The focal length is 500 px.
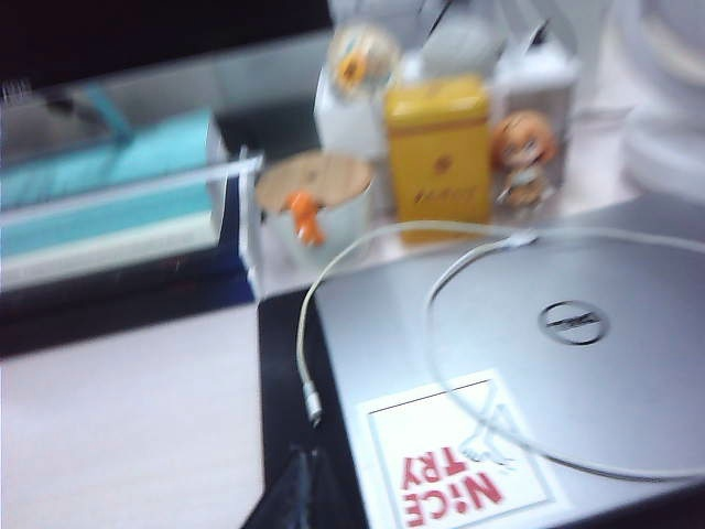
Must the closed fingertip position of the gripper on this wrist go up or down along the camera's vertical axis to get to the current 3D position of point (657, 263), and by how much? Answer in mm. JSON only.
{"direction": "up", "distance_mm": 36}

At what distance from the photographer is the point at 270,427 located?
0.33 meters

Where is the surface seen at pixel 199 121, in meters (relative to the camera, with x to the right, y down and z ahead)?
(-0.172, -0.153, 0.544)

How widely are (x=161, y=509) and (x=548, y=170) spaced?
1.384 feet

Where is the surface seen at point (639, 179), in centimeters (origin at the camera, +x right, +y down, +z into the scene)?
(27.3, -8.2, 49.0)

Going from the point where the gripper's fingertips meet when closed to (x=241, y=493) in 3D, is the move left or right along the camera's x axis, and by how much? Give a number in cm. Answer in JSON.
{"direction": "left", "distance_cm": 6.1}

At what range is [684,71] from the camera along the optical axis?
1.365 feet

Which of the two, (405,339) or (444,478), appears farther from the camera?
(405,339)

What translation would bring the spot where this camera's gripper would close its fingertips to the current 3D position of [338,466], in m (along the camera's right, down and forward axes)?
(-0.003, 0.085, 0.205)

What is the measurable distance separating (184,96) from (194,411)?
39.6cm

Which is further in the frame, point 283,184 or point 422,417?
point 283,184

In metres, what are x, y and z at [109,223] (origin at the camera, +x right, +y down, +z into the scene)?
(-0.208, -0.033, 0.421)

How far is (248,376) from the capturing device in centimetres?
37.4

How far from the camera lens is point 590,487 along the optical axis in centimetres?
25.0

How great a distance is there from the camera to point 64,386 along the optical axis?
391mm

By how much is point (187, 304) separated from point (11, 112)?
30.0 cm

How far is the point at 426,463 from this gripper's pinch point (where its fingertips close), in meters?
0.20

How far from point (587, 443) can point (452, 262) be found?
0.564 feet

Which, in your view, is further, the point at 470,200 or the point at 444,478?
the point at 470,200

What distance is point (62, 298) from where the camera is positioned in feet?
1.37

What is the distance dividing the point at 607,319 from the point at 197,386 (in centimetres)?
29.2

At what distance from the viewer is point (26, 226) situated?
0.41 m

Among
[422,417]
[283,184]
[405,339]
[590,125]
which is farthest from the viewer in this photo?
[590,125]

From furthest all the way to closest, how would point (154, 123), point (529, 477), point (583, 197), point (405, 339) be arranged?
point (154, 123) > point (583, 197) > point (405, 339) > point (529, 477)

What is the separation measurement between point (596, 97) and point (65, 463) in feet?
2.36

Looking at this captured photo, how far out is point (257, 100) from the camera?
61.2 centimetres

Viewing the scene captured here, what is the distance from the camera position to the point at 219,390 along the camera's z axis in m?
0.37
